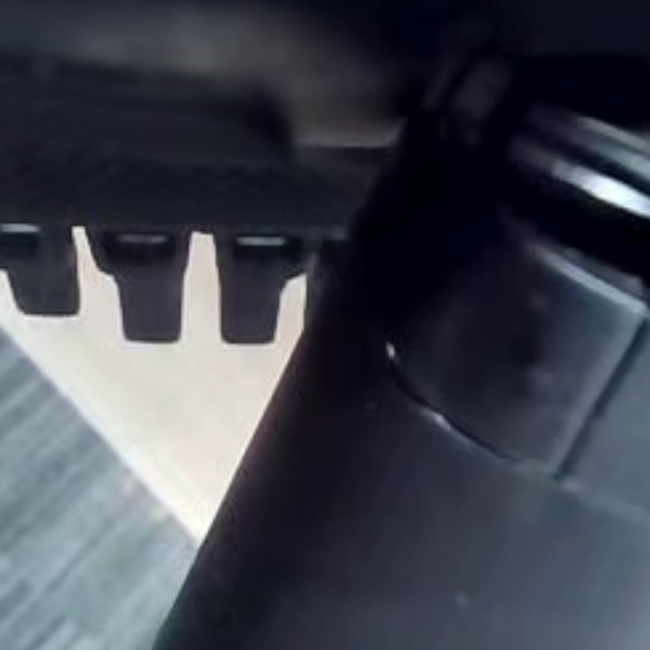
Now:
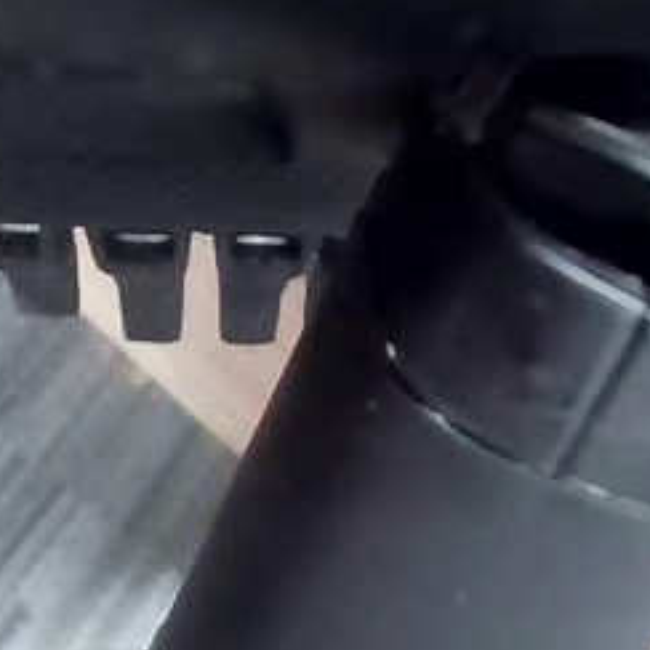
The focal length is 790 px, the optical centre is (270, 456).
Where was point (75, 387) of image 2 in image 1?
[93, 517]
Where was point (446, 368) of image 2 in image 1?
on the gripper
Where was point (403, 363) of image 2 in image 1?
on the gripper
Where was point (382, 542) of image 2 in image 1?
moved
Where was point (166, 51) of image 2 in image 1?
on the gripper
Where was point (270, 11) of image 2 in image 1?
on the gripper
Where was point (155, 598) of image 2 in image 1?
out of view
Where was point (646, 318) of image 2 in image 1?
on the gripper
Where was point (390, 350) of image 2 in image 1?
on the gripper
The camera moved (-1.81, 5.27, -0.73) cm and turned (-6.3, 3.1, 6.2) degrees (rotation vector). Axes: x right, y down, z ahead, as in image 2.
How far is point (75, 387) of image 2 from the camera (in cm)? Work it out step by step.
Same point in image 1: (93, 517)
Lens distortion: small
Corrected for the turn = (93, 517) rotated by (6.3, -3.1, -6.2) degrees = (51, 452)
Parallax in y = 452 - 387 = 65 px
Pixels from centre = 452 - 456 = -4 px
Depth = (focal length × move down - pixels from centre × move ahead) / parallax = (790 × 5.27 - (-4) × (-0.73)) / 65 = (4163.3 - 2.92) / 65 = 4160.38 / 65 = 64.0 cm
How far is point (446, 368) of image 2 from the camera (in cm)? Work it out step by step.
Same point in image 1: it moves with the camera, so can't triangulate
Depth ≈ 4.9 cm
